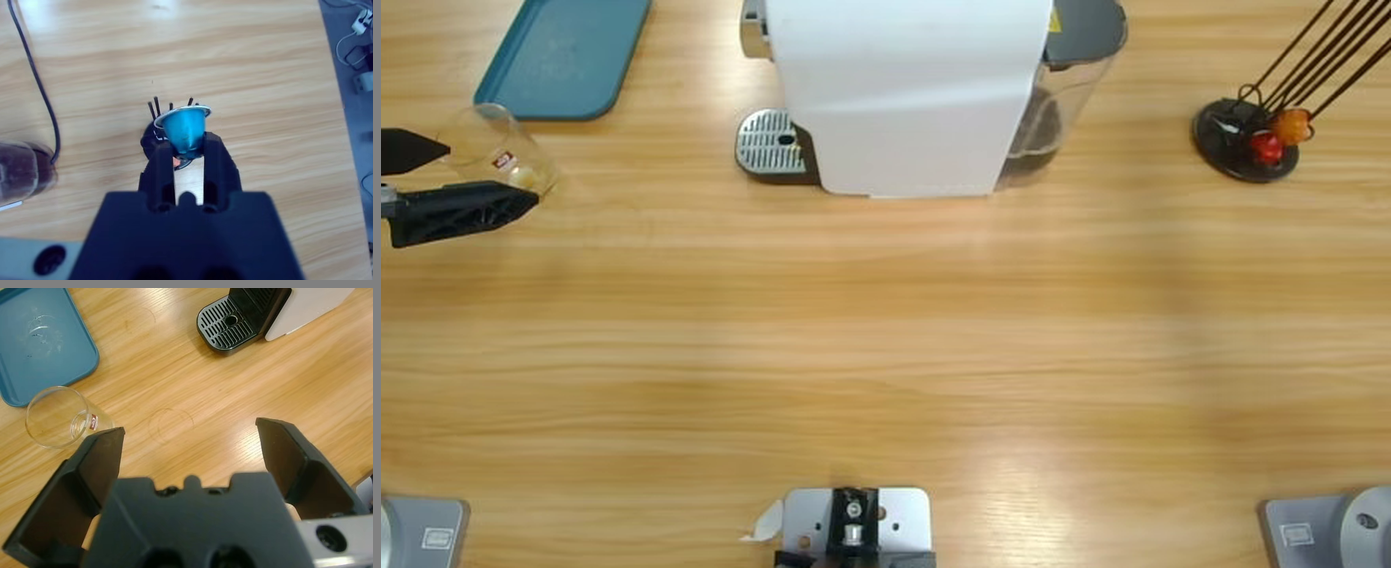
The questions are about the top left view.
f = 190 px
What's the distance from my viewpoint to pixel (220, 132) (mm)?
Close to 388mm.

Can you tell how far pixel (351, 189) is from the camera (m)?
Its depth is about 0.411m.

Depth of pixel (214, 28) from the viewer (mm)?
407mm from the camera.

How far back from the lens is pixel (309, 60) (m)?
The camera is 0.428m from pixel (309, 60).

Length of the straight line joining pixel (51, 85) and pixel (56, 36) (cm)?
Looks like 9.6cm.

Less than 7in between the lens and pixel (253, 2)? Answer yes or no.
No.

